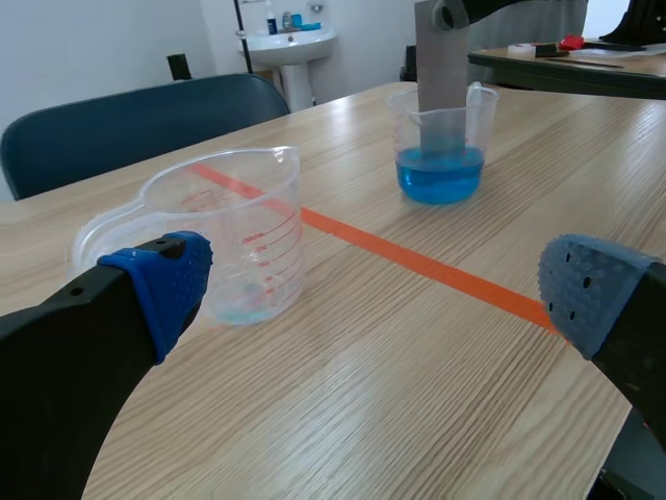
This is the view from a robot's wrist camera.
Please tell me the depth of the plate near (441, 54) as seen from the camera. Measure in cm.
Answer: 32.3
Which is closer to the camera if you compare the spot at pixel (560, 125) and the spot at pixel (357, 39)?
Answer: spot at pixel (560, 125)
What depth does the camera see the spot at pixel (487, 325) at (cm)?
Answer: 23.5
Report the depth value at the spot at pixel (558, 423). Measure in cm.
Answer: 17.9
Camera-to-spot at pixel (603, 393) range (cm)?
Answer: 18.9
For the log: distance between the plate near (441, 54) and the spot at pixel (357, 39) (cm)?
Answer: 240.8
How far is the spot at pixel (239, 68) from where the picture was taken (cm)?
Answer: 251.4
